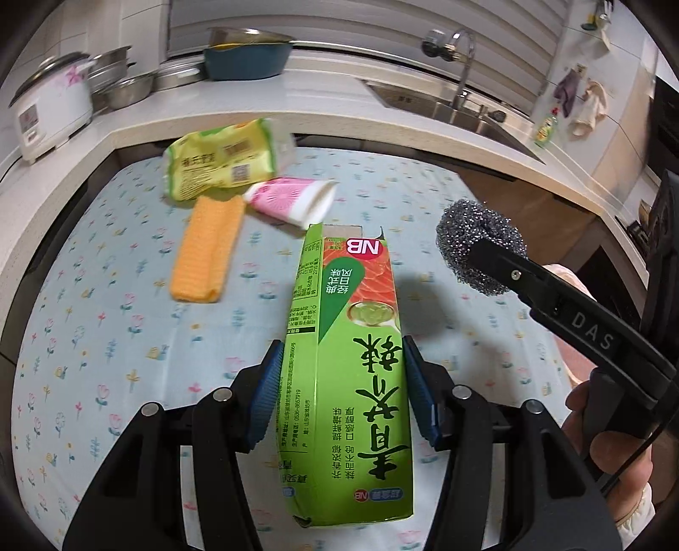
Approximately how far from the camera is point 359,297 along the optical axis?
12.8cm

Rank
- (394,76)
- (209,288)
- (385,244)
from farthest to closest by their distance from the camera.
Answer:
(394,76) → (209,288) → (385,244)

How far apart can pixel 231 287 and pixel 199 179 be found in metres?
0.149

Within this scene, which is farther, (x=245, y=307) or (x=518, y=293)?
(x=245, y=307)

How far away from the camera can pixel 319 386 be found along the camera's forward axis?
0.325 ft

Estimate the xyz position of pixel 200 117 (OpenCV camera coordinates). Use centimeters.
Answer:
(-23.8, -26.9, 33.9)

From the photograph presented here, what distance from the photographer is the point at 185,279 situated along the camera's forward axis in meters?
0.209

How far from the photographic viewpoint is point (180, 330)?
0.192m

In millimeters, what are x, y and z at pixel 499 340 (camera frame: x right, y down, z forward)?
(167, 68, 232)

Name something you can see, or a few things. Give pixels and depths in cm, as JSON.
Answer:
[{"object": "orange sponge cloth", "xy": [206, 250], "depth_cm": 23.5}, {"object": "pink paper cup", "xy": [293, 201], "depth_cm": 26.0}, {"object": "long green carton", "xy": [348, 352], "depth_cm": 10.9}, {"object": "yellow-green plastic bag", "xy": [221, 161], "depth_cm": 27.1}]

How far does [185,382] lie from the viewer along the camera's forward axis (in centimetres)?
16.6

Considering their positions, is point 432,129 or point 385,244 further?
point 432,129

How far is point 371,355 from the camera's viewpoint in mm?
107

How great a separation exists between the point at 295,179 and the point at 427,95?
0.852 m

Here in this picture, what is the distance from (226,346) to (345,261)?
0.126 metres

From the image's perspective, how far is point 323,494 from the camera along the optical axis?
0.233ft

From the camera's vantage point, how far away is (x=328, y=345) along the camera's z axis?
11.1 cm

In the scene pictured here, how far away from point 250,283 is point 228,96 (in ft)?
1.477
